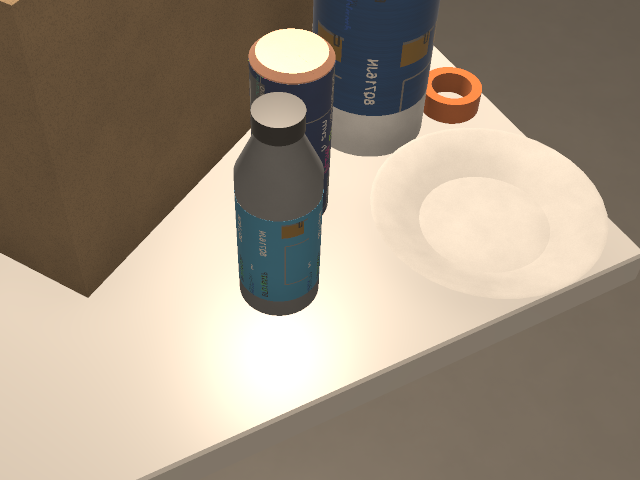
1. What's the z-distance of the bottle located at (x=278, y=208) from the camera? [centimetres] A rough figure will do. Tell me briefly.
I'd estimate 50 cm.
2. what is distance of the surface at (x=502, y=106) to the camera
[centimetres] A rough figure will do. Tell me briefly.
169 cm, roughly.
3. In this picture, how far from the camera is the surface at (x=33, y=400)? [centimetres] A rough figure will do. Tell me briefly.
It's 53 cm away.
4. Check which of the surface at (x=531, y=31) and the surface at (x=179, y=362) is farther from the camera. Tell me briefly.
Probably the surface at (x=531, y=31).
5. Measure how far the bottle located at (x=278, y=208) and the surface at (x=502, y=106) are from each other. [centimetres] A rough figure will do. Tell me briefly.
Roughly 127 cm.
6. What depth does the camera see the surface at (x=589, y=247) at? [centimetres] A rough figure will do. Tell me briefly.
Somewhere near 60 cm.
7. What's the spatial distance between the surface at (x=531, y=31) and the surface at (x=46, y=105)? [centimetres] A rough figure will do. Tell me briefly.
It comes to 155 cm.
